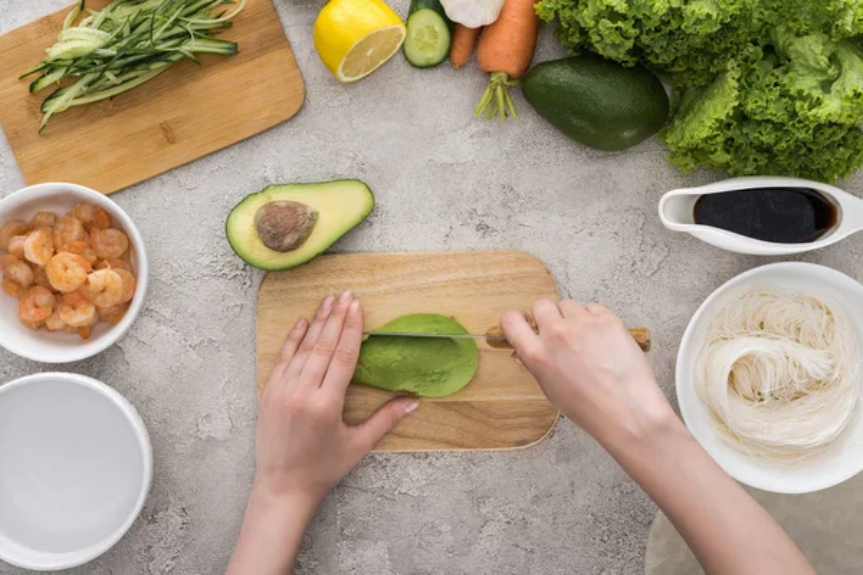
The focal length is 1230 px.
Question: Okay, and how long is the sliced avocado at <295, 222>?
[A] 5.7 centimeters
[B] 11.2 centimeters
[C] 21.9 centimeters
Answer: B

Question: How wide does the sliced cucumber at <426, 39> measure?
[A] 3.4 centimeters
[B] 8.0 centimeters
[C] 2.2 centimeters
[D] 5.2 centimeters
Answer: A

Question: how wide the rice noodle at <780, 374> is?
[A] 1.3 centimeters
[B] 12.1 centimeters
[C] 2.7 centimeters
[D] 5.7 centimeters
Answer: B

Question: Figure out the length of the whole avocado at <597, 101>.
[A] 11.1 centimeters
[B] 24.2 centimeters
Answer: A

